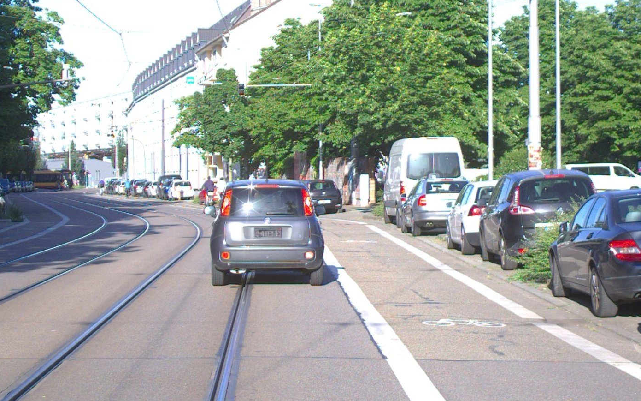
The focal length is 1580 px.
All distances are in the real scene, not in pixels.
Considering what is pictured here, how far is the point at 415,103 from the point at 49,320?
35695 millimetres

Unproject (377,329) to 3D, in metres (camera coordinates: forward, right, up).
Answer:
(16.55, 0.59, -1.34)

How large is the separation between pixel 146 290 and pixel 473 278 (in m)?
5.82

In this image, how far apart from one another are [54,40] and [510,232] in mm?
50262

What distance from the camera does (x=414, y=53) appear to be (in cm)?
5384

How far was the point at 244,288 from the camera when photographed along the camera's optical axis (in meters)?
22.5

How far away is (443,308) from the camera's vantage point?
19.7 m

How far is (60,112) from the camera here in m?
77.2

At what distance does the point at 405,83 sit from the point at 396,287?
3013 cm

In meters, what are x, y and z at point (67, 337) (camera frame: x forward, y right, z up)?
(15.60, -2.51, -1.35)

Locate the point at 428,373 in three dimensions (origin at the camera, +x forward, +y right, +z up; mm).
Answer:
(12982, 885, -1410)

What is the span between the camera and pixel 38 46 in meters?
72.8

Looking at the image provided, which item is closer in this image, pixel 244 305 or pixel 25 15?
pixel 244 305

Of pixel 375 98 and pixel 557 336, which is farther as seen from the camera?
pixel 375 98

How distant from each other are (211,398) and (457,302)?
31.7ft

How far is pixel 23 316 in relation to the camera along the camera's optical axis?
17944mm

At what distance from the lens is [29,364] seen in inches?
529

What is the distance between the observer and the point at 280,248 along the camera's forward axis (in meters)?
21.5

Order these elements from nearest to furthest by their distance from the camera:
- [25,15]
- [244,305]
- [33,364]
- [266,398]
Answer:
[266,398] → [33,364] → [244,305] → [25,15]

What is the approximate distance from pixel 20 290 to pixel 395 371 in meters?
10.6

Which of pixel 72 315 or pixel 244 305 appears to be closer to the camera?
pixel 72 315

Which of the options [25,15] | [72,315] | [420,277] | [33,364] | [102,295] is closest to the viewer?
[33,364]

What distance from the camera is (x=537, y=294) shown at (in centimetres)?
2220
